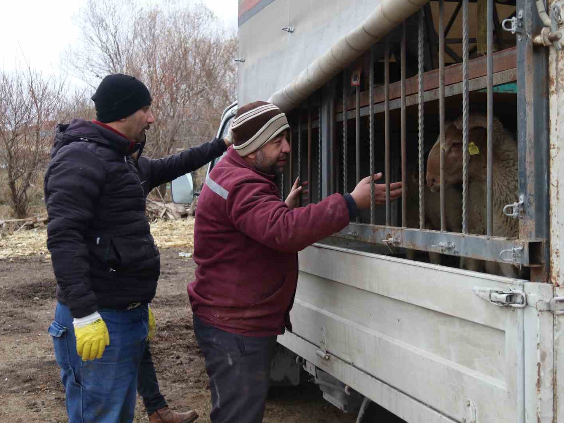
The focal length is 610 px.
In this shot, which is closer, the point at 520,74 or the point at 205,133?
the point at 520,74

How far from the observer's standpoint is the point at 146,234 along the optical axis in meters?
3.14

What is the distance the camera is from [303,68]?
11.4 feet

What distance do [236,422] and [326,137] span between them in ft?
5.10

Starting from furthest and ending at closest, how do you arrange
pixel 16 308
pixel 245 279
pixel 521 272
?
1. pixel 16 308
2. pixel 245 279
3. pixel 521 272

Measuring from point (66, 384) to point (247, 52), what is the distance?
102 inches

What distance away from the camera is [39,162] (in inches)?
720

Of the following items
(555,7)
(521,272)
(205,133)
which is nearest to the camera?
(555,7)

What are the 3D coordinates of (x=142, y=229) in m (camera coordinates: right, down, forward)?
(-0.71, 0.09, 3.09)

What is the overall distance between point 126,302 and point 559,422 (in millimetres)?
1975

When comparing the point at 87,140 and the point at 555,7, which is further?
the point at 87,140

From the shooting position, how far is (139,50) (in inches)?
1000

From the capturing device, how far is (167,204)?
17898 millimetres

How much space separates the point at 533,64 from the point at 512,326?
830 millimetres

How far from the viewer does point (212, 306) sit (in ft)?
9.39

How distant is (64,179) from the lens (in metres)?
2.75

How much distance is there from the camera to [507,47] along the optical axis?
4212 mm

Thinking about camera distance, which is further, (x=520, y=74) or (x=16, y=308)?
(x=16, y=308)

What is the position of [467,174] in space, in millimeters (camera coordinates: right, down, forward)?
(736, -149, 2437)

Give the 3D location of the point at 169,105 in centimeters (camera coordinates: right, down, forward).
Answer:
(-458, -433, 2476)

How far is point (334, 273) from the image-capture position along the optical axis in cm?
309

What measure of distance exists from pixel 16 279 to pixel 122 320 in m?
7.65

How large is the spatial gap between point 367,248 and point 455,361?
1357 mm
